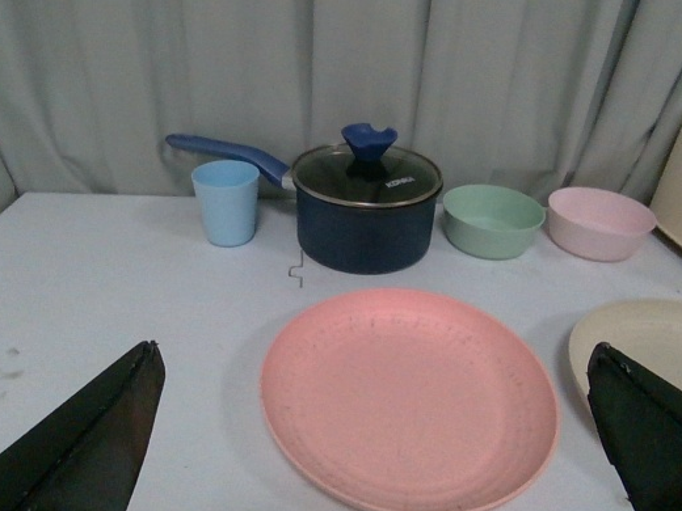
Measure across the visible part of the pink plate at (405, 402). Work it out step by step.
True size ~ 21.9 cm
Opposite edges: (264, 404), (556, 404)
Size in the image = 556 - 264 = 292 px
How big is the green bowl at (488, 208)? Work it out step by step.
True size ~ 11.3 cm
Opposite edges: (445, 222), (543, 222)
Size in the image = 543 - 445 = 98 px
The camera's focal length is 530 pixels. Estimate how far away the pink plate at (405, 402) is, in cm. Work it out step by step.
Depth = focal length * true size / size in the image = 530 * 21.9 / 292 = 39.8 cm
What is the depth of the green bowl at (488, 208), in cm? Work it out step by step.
Depth = focal length * true size / size in the image = 530 * 11.3 / 98 = 61.1 cm
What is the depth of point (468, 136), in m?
0.645
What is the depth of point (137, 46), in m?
0.584
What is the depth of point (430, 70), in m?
0.593
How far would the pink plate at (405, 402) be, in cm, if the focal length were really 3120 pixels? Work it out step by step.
Depth = focal length * true size / size in the image = 3120 * 21.9 / 292 = 234.0 cm
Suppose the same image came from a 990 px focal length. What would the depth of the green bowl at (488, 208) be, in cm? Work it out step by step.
Depth = focal length * true size / size in the image = 990 * 11.3 / 98 = 114.2 cm
